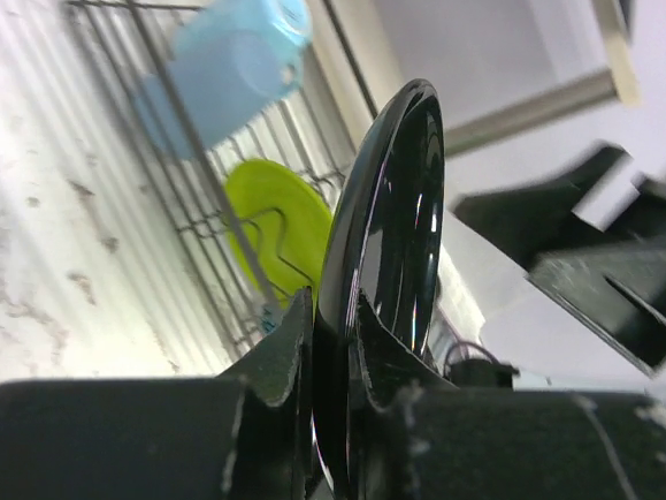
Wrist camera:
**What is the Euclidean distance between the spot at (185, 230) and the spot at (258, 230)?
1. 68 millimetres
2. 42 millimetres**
1

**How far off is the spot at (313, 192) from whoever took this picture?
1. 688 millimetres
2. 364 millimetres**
2

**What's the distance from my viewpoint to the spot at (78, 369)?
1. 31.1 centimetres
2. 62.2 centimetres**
1

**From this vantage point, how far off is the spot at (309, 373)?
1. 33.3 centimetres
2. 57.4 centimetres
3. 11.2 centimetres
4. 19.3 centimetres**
3

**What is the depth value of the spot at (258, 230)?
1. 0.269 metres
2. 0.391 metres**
2

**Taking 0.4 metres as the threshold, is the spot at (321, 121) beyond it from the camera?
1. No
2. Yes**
2

